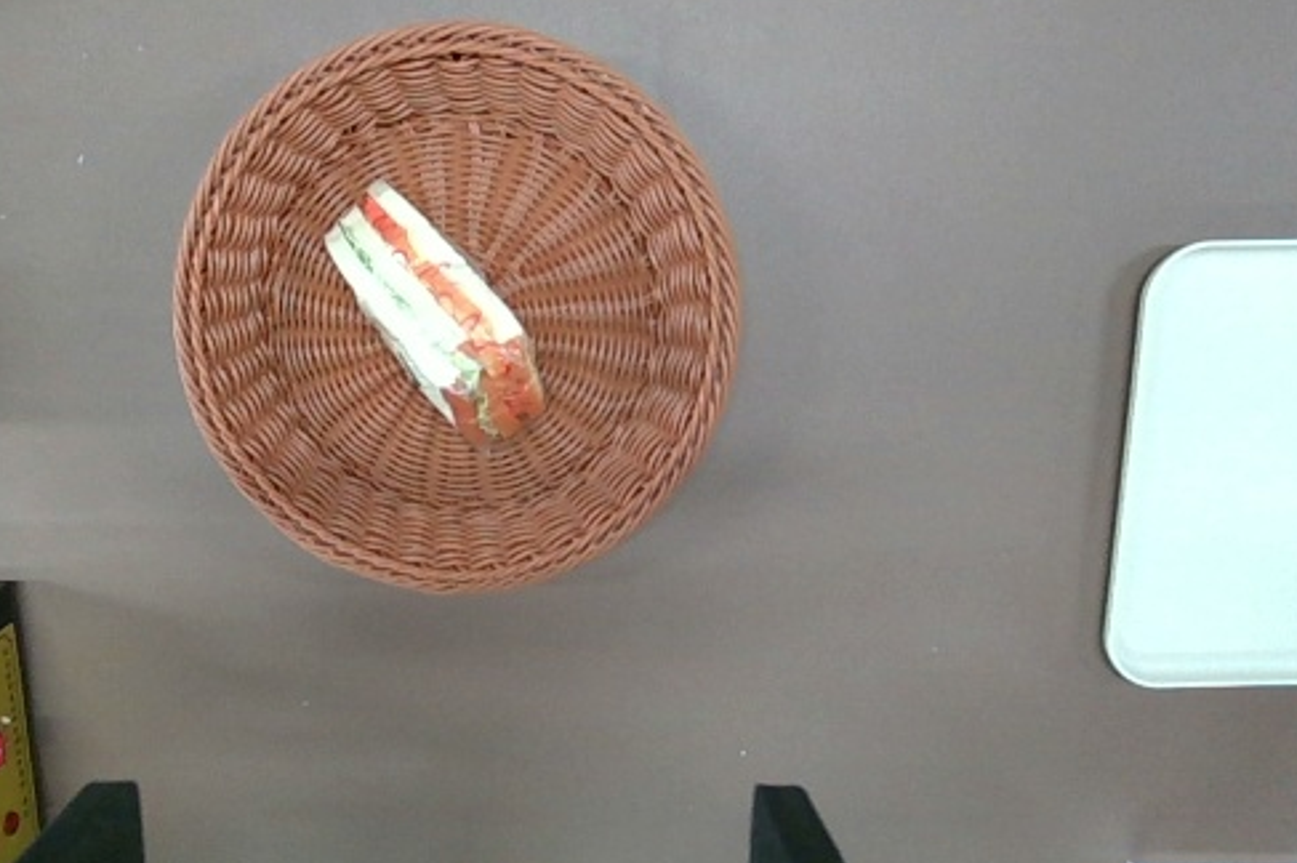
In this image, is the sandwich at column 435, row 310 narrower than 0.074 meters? Yes.
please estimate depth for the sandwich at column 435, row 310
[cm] About 48.4 centimeters from the camera.
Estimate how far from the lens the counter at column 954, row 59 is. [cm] Somewhere near 55.3 centimeters.
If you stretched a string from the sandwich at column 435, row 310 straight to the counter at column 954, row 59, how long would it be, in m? Somewhere around 0.317 meters.
